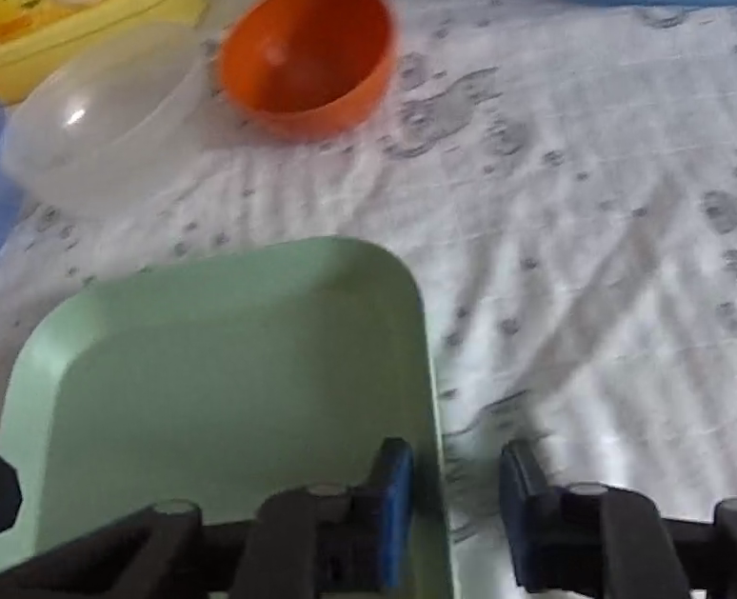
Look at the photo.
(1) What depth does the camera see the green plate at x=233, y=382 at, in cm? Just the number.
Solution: 20.2
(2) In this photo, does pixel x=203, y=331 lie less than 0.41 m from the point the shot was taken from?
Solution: yes
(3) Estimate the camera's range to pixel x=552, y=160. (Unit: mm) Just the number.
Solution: 223
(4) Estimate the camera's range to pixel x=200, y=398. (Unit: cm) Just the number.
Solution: 19.7
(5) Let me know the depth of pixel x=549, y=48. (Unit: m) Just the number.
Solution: 0.253
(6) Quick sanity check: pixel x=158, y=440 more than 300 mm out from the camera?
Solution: no
